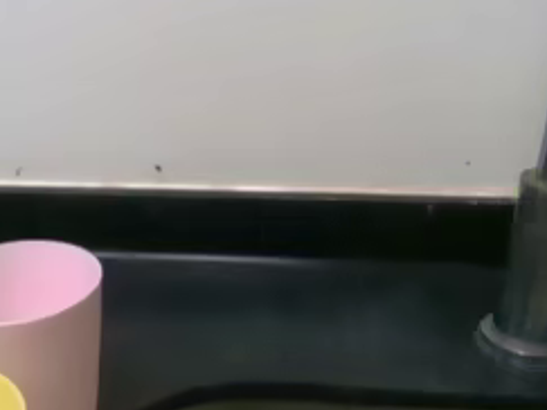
Q: Which is closer: the point at column 314, row 127, the point at column 10, row 312?
A: point at column 10, row 312
Q: Camera distance of the point at column 48, row 97? (Unit: cm)
A: 48
Q: how far away is the point at column 167, row 298 from the camera in this shot
(Unit: cm)
A: 45
